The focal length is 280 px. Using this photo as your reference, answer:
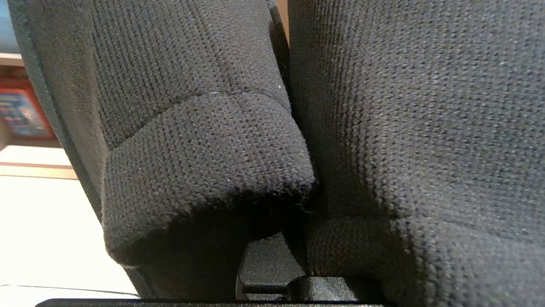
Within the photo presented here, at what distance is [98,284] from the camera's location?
2.218 feet

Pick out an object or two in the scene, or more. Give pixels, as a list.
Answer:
- slippers [204,170]
